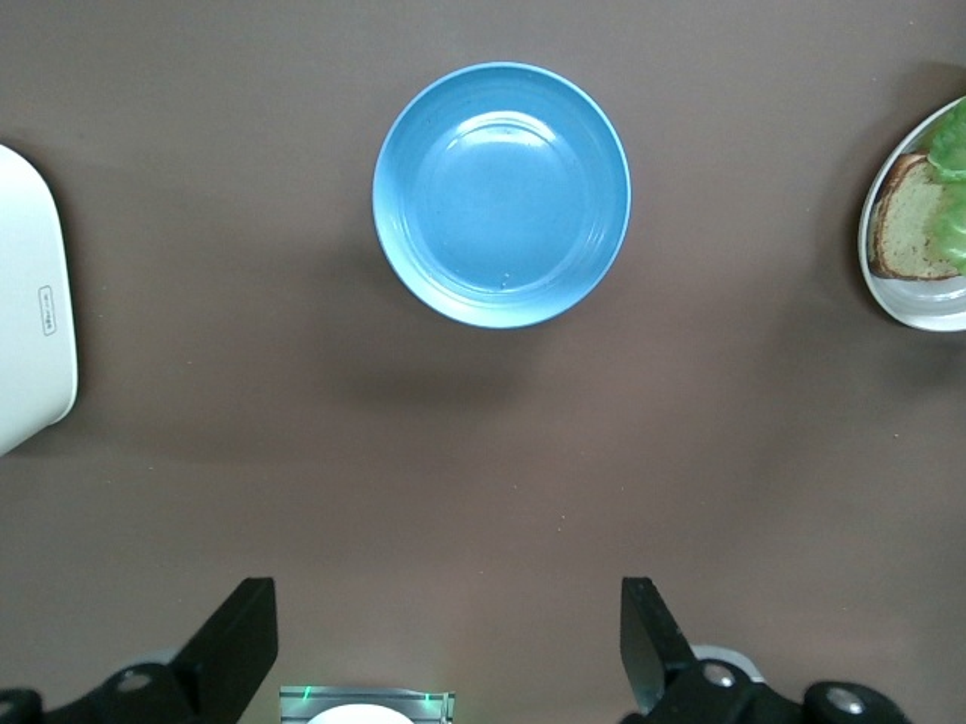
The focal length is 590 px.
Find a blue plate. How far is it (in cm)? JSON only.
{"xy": [501, 184], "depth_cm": 46.4}
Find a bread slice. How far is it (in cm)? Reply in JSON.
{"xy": [900, 255], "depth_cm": 48.6}
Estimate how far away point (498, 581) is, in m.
0.614
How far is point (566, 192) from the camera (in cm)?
46.7
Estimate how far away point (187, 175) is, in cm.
45.3
